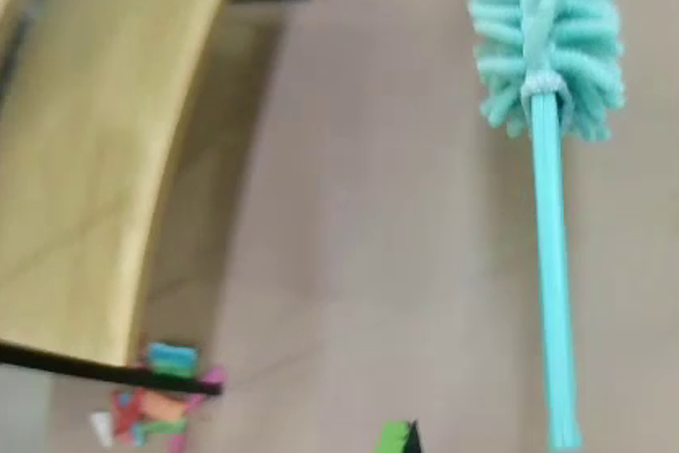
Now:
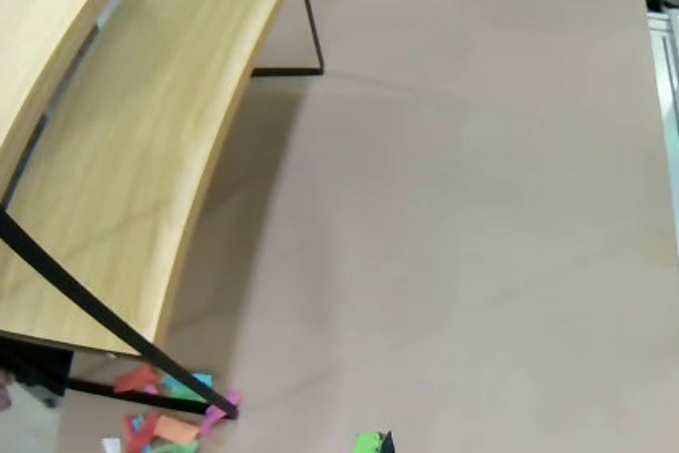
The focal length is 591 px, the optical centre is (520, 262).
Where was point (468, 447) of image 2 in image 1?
[457, 431]
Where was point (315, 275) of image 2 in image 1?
[299, 238]
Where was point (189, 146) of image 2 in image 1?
[148, 129]
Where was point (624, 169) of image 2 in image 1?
[641, 123]
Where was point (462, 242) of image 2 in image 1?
[457, 204]
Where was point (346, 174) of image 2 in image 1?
[333, 120]
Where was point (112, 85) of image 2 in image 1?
[67, 48]
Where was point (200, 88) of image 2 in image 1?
[159, 53]
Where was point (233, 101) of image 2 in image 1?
[195, 69]
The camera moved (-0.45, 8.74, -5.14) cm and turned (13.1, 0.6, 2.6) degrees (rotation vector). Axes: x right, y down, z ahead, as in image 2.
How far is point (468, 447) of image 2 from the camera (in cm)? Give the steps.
In image 1: (457, 431)
Lens distortion: small
With the camera's turn undone = (457, 431) rotated by (-13.1, -0.6, -2.6) degrees = (456, 594)
Parallax in y = 594 − 447 = 147 px
Pixels from centre = 594 − 262 = 332 px
Depth = (focal length × move down − pixels from centre × move ahead) / parallax = (591 × 8.74 − 332 × (-5.14)) / 147 = (5165.34 − (-1706.48)) / 147 = 6871.82 / 147 = 46.7 cm
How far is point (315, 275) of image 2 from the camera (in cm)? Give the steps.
In image 1: (299, 238)
Lens distortion: too large to triangulate
Depth by eye ≈ 52.9 cm
